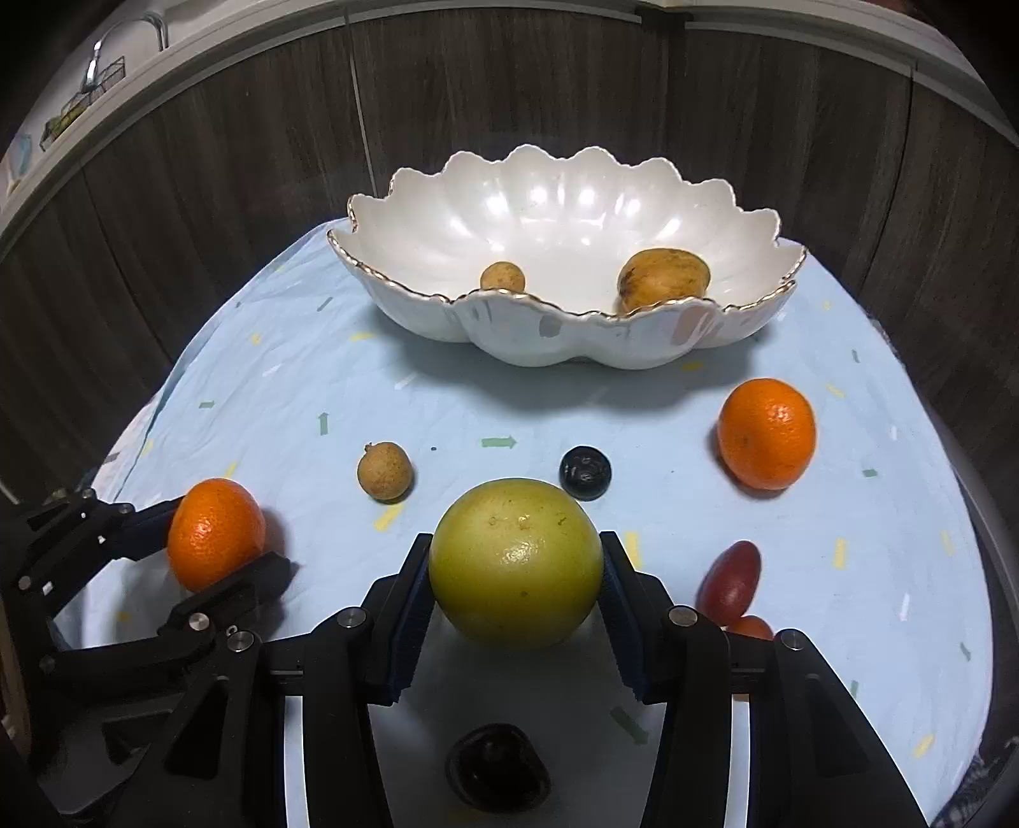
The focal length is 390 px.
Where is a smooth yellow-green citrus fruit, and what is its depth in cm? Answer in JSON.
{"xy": [514, 562], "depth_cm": 8.3}
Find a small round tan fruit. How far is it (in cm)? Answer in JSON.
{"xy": [383, 470], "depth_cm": 14.3}
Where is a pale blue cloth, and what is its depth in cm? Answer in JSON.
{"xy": [299, 349], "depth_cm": 21.9}
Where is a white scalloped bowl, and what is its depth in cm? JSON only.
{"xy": [567, 220], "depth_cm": 29.4}
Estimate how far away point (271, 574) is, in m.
0.115
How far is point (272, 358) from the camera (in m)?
0.215
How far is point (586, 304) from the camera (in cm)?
22.2
